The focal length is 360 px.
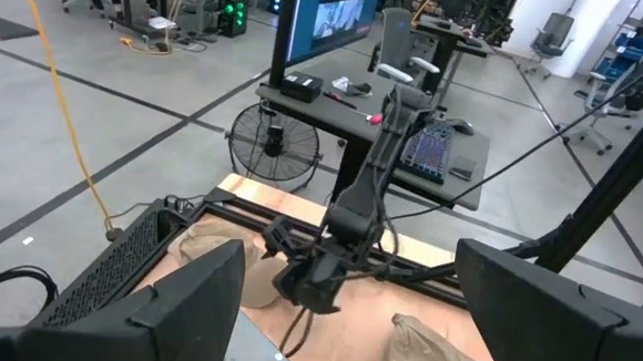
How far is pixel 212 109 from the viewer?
301.7 centimetres

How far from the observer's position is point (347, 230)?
0.533 metres

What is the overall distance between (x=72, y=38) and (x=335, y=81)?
346.6cm

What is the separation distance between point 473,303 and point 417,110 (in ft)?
1.808

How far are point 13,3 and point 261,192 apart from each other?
399.5 cm

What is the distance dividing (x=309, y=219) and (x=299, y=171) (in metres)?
1.339

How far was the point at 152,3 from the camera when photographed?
4.028 metres

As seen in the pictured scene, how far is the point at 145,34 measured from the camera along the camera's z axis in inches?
145.19

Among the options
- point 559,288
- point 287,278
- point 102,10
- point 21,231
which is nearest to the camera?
point 559,288

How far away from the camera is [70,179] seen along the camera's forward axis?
1.940 m

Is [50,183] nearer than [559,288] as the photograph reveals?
No

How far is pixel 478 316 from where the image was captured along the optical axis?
0.093 metres

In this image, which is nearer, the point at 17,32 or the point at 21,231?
the point at 21,231

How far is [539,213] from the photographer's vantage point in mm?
3047

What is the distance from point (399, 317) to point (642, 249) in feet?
11.614

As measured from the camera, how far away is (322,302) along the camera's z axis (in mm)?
534

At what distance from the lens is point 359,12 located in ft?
4.846

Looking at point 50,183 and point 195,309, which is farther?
point 50,183

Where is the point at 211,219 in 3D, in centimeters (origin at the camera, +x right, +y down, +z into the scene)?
(-26.2, 9.4, 84.6)

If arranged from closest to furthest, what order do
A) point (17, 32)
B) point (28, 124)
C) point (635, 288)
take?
point (28, 124) → point (635, 288) → point (17, 32)

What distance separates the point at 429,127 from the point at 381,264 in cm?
77.2

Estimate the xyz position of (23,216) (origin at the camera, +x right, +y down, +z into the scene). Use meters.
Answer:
(-1.430, 0.173, 1.676)

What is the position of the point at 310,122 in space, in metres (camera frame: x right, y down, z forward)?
(-0.035, -0.190, 1.181)
